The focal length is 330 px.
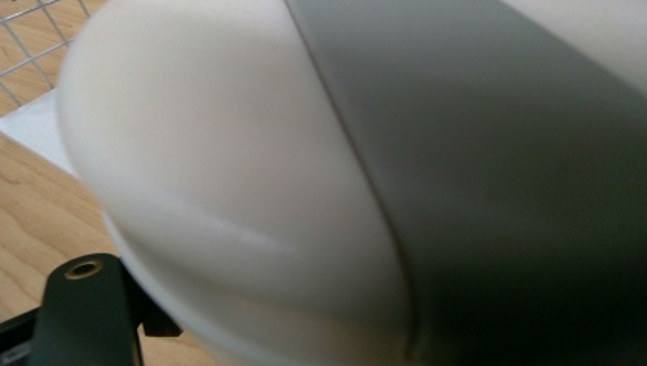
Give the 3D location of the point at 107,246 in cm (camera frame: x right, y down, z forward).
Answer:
(-11.4, 3.4, 17.4)

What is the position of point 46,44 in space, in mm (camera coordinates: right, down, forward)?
(-268, -134, 319)

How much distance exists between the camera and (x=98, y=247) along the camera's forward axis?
0.570 feet

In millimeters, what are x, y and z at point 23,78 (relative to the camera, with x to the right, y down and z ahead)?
(-255, -89, 281)

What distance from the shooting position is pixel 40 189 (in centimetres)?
20.1

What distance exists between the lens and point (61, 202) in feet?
0.638

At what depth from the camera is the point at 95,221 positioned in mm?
184

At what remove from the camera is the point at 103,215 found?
0.187m

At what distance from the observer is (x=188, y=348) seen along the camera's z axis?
134 millimetres

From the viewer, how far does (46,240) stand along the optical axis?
178 millimetres

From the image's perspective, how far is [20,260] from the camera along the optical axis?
0.171m

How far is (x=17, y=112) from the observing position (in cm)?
22.7
